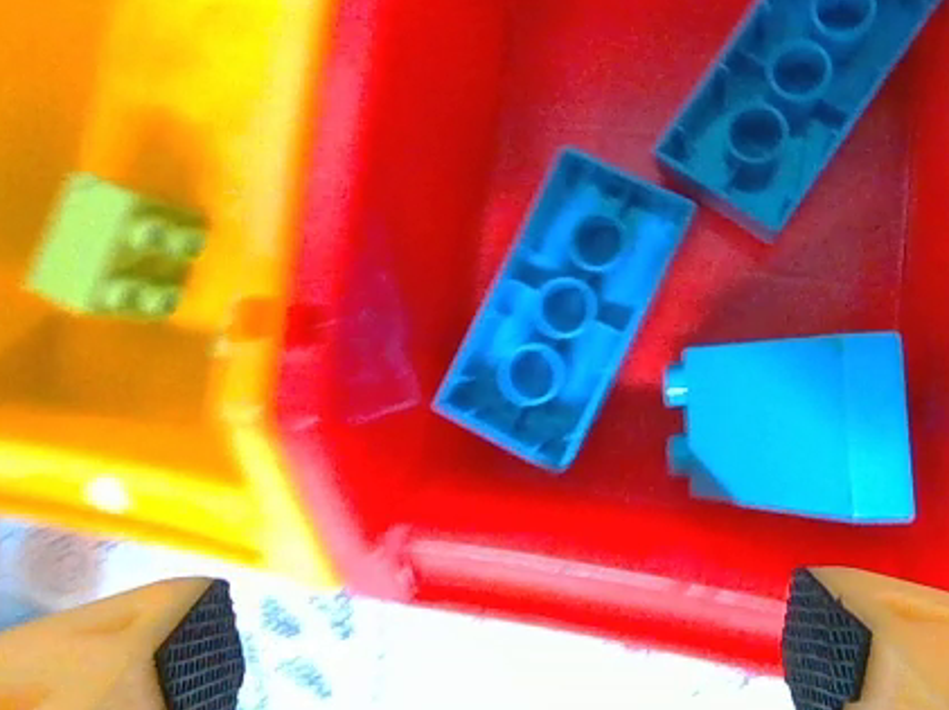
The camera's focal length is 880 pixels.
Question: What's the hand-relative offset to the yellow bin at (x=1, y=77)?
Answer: 12.5 centimetres to the left, 2.5 centimetres up, 15.1 centimetres forward

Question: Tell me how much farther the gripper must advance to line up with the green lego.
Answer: approximately 12.5 centimetres

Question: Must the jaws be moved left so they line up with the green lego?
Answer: yes

